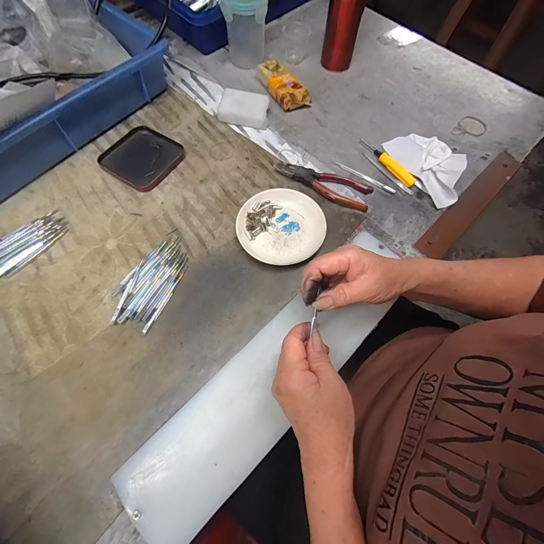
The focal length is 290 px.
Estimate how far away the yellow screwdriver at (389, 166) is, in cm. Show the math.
Opposite edges: (361, 139), (413, 186)
Actual size across the line of sight ≈ 11.3 cm
Size in the image = √((413 − 361)² + (186 − 139)²) = 70 px
Depth = focal length × actual size / size in the image = 290 × 11.3 / 70 = 46.8 cm
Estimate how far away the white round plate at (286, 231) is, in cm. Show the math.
Opposite edges: (235, 227), (326, 227)
Actual size across the line of sight ≈ 12.9 cm
Size in the image = 326 − 235 = 91 px
Depth = focal length × actual size / size in the image = 290 × 12.9 / 91 = 41.1 cm
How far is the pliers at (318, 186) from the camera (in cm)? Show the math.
Opposite edges: (275, 164), (367, 194)
Actual size across the line of sight ≈ 14.7 cm
Size in the image = √((367 − 275)² + (194 − 164)²) = 97 px
Depth = focal length × actual size / size in the image = 290 × 14.7 / 97 = 43.9 cm
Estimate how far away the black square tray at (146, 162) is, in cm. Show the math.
Opposite edges: (119, 180), (164, 135)
Actual size across the line of sight ≈ 10.1 cm
Size in the image = √((164 − 119)² + (180 − 135)²) = 64 px
Depth = focal length × actual size / size in the image = 290 × 10.1 / 64 = 45.8 cm
